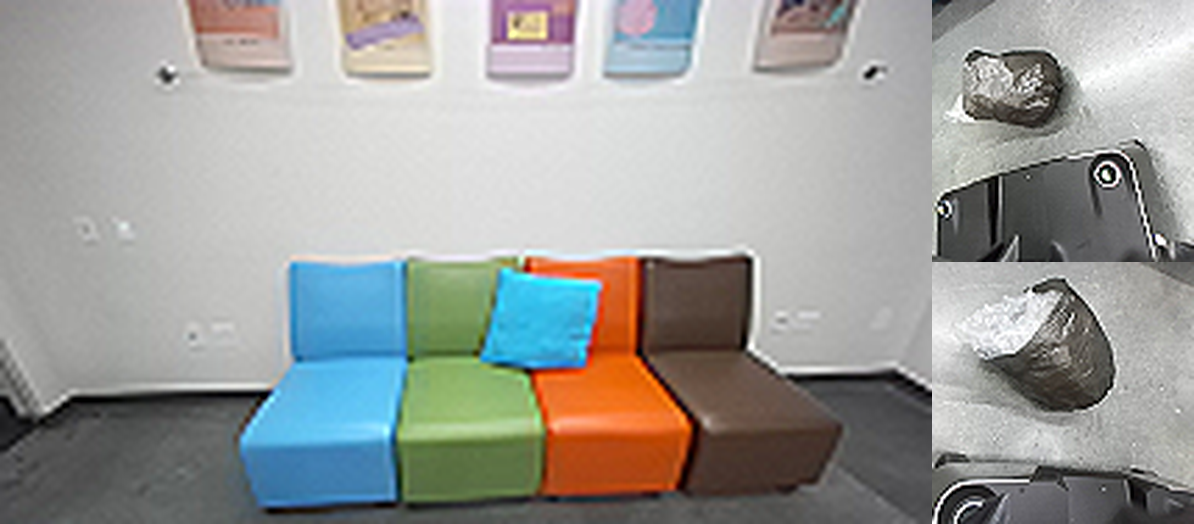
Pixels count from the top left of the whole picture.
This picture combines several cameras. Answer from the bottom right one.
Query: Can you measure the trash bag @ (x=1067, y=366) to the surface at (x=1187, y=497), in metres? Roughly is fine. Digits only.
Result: 0.42
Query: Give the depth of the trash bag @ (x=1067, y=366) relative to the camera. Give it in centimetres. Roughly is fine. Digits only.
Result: 60
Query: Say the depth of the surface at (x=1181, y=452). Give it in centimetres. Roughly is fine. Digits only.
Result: 104
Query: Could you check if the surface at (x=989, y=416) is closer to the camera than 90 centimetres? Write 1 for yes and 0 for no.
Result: 1
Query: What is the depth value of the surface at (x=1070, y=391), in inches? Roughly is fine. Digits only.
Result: 26
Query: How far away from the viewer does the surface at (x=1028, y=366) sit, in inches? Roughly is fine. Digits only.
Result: 23
